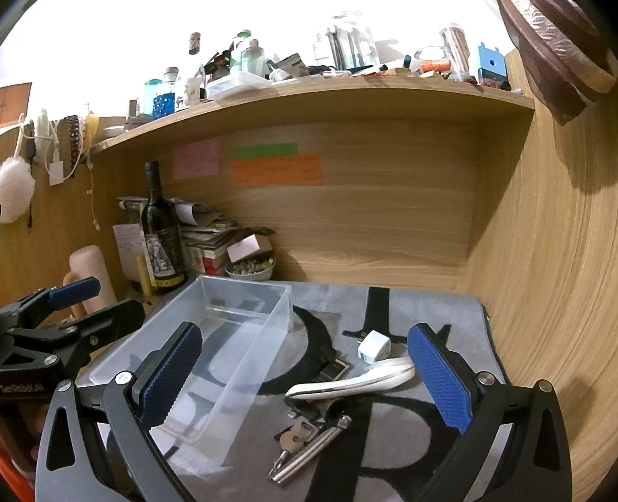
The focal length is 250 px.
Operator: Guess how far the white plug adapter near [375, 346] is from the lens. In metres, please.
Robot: approximately 0.291 metres
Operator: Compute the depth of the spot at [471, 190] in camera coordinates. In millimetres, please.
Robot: approximately 404 millimetres
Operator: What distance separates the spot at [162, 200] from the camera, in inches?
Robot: approximately 15.9 inches
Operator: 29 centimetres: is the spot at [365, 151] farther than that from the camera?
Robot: yes
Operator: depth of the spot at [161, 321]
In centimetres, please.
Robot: approximately 28.7 centimetres
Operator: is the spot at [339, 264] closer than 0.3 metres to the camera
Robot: no
